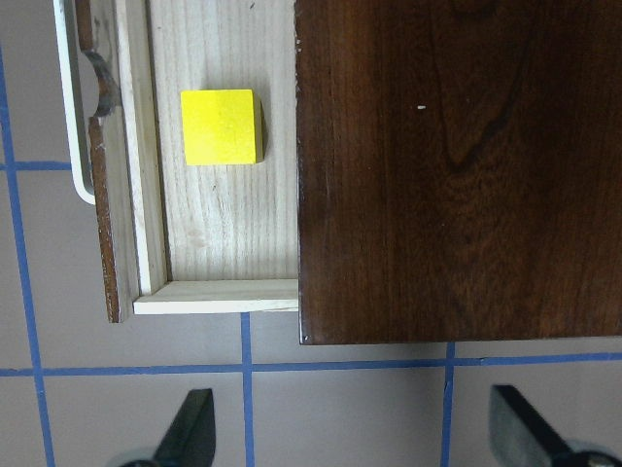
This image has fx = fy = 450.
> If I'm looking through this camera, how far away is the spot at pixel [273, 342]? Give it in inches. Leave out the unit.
20.6
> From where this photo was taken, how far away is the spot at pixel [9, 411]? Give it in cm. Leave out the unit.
53.1
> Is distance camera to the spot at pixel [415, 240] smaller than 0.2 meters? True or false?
false
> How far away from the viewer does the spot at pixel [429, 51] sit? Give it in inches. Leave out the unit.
10.5
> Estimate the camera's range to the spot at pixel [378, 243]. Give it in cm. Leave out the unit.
28.7
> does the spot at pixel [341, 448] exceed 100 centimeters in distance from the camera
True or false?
false
